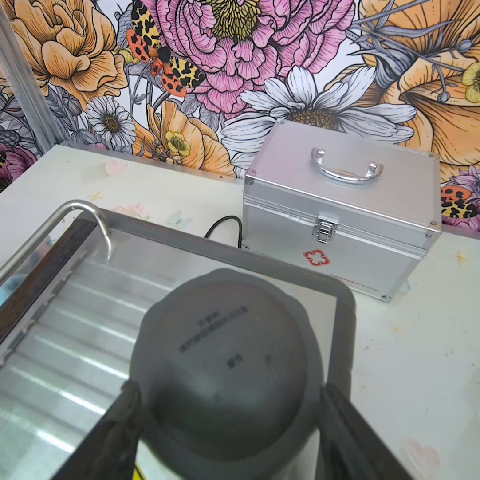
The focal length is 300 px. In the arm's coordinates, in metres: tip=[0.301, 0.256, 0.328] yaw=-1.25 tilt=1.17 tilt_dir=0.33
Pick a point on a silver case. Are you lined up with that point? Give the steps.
Silver case: pixel (381, 212)
Going straight down, the gripper lands at: (232, 396)
Error right in the picture ≈ 0.187 m
Error up in the picture ≈ 0.239 m
Picture right, in the arm's axes = (cos(yaw), sin(yaw)) = (cos(-1.25), sin(-1.25)) = (0.315, -0.949)
Picture up, in the arm's axes = (-sin(yaw), cos(yaw)) = (0.949, 0.315)
Move = error right × picture right + error up × picture up = 0.187 × (0.315, -0.949) + 0.239 × (0.949, 0.315) = (0.286, -0.102) m
Target = tip + move = (0.301, 0.256) + (0.286, -0.102) = (0.587, 0.154) m
Distance to move = √(0.286² + (-0.102)²) = 0.304 m
Lined up (within 0.02 m)? 0.304 ≥ 0.02, so no
